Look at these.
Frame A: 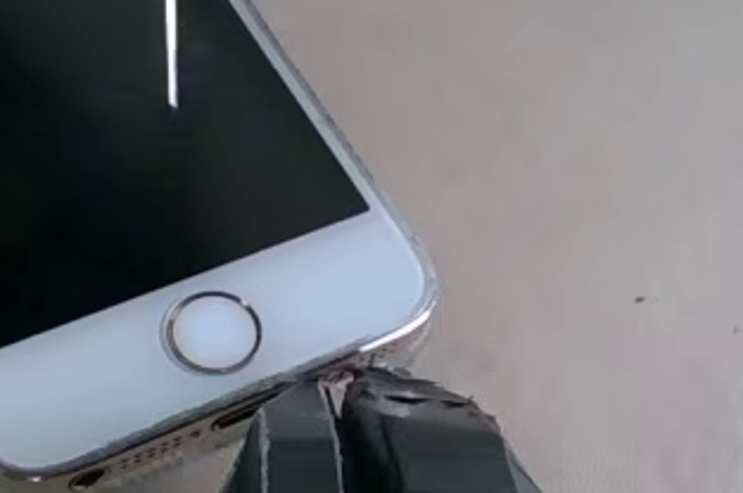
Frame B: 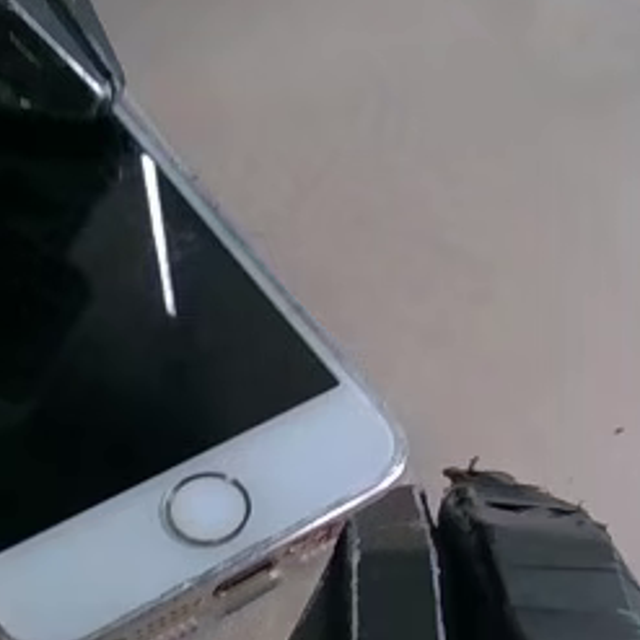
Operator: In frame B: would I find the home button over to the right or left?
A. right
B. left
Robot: B
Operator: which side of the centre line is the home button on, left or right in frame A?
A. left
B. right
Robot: A
